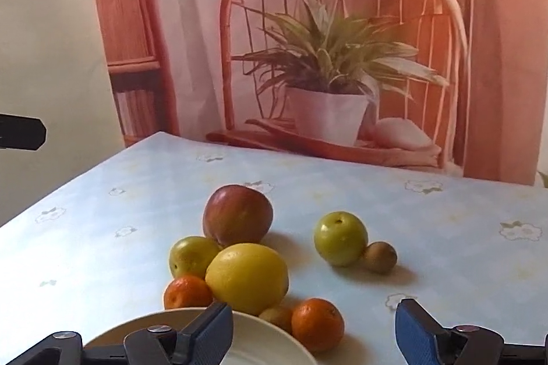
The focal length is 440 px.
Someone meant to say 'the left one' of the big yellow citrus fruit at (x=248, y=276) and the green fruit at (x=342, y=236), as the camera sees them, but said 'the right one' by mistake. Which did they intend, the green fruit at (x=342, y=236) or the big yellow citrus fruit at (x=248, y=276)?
The big yellow citrus fruit

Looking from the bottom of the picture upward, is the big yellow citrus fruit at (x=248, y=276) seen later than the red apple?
No

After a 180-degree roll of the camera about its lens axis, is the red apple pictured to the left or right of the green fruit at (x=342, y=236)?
Right

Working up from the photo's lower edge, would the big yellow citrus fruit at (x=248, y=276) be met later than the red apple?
No

